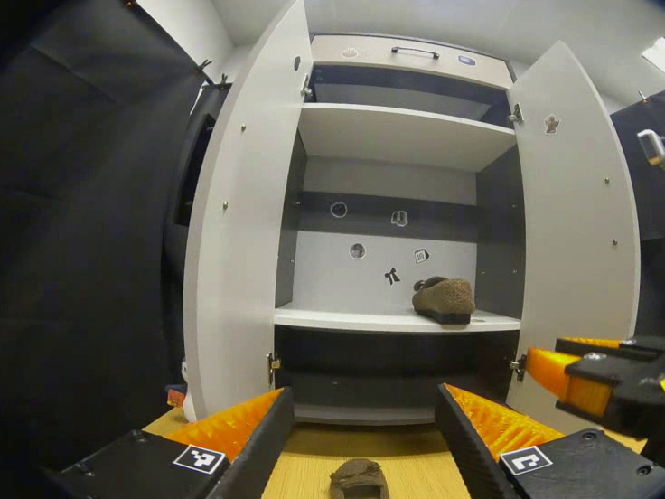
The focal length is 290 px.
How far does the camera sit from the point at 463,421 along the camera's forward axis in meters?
0.092

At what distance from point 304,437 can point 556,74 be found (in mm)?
923

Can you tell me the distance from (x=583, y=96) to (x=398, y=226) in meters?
0.562

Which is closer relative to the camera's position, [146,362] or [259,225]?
[259,225]

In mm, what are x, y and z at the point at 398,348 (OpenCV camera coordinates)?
(167, 292, 694)

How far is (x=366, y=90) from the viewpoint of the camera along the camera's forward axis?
0.660 metres

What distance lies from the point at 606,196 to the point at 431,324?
344 millimetres

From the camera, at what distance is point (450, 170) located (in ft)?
2.407

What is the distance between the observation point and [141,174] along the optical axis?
0.723 m

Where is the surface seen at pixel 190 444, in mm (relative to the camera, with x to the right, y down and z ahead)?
(-58, 81, 76)

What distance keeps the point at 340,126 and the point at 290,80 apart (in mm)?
197

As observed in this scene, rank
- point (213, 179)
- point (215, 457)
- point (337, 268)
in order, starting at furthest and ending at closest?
1. point (337, 268)
2. point (213, 179)
3. point (215, 457)

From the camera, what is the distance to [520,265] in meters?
0.501

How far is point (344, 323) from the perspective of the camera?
411 mm

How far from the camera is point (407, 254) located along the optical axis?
0.729 m

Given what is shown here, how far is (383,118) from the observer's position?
1.763 ft

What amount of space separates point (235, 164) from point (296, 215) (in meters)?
0.437

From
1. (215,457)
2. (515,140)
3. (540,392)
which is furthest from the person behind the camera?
(515,140)

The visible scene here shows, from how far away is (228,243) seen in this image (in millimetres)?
263

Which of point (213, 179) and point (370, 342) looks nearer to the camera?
point (213, 179)

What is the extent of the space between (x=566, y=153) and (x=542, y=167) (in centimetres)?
7.4

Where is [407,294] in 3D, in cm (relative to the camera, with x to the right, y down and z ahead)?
(19.3, 13.2, 72.4)

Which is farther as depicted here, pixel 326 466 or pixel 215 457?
pixel 326 466
